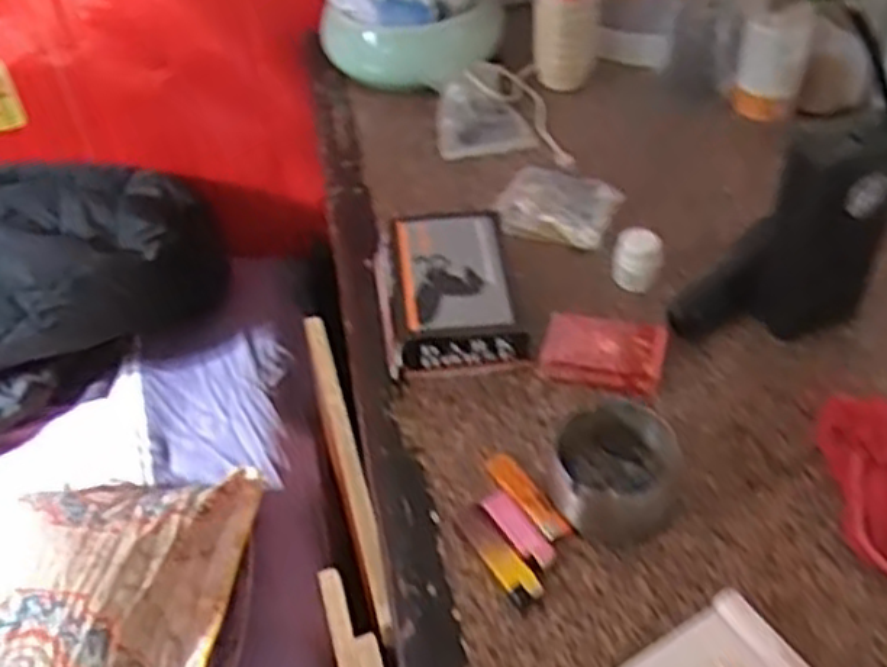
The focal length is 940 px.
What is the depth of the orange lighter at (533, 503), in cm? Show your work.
Edge pixels: (490, 455), (563, 537)
Physical size ≈ 7.8 cm
Apparent size = √((563 − 490)² + (537 − 455)²) = 110 px
Depth = focal length × physical size ÷ apparent size = 940 × 7.8 ÷ 110 = 66.7 cm
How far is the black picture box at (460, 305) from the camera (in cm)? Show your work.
Edge pixels: (437, 214), (461, 372)
Physical size ≈ 13.5 cm
Apparent size = √((461 − 437)² + (372 − 214)²) = 160 px
Depth = focal length × physical size ÷ apparent size = 940 × 13.5 ÷ 160 = 79.3 cm
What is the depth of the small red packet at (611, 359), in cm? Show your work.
Edge pixels: (543, 340), (664, 363)
Physical size ≈ 9.7 cm
Apparent size = √((664 − 543)² + (363 − 340)²) = 123 px
Depth = focal length × physical size ÷ apparent size = 940 × 9.7 ÷ 123 = 74.1 cm
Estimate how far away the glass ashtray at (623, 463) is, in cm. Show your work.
Edge pixels: (615, 397), (615, 545)
Physical size ≈ 10.3 cm
Apparent size = 545 − 397 = 148 px
Depth = focal length × physical size ÷ apparent size = 940 × 10.3 ÷ 148 = 65.4 cm
